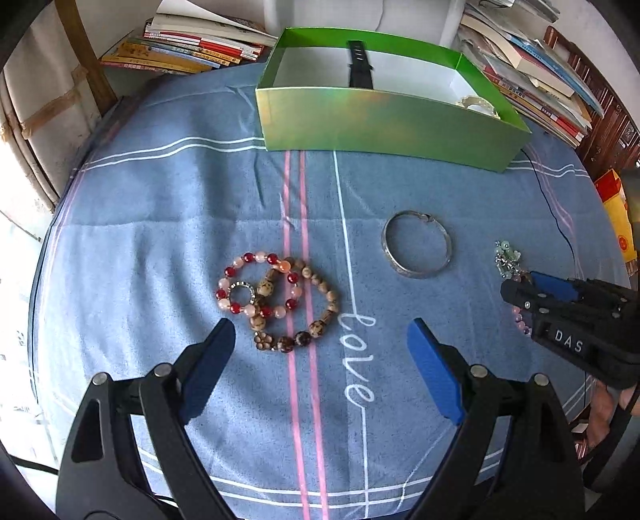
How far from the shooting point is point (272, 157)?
221mm

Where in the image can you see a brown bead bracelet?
(316, 316)

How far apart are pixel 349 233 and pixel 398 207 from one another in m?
0.051

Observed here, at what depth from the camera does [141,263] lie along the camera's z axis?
17.5 cm

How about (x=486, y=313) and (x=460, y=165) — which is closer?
(x=486, y=313)

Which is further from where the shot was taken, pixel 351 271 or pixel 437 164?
pixel 437 164

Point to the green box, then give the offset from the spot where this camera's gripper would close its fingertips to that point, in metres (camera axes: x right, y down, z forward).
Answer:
(384, 100), offset (0.052, -0.157, 0.033)

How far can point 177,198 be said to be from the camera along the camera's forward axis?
0.658 ft

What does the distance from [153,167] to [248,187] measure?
131 millimetres

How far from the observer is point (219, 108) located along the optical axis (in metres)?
0.256

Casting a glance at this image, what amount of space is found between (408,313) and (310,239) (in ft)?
0.301

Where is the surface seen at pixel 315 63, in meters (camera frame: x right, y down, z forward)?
(-0.006, -0.278, 0.278)

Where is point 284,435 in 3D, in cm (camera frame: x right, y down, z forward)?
(-2.3, 12.1, 13.0)

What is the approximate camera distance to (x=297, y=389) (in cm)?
14.4

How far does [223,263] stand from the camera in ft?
0.583

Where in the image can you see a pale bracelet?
(478,104)

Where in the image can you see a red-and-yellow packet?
[618, 216]

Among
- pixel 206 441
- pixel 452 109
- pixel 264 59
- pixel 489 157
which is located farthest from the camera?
pixel 264 59

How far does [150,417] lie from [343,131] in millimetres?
229

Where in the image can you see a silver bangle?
(416,244)

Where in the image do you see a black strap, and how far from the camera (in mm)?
(360, 68), 168 mm

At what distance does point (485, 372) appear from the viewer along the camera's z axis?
0.213ft

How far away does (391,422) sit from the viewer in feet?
0.443
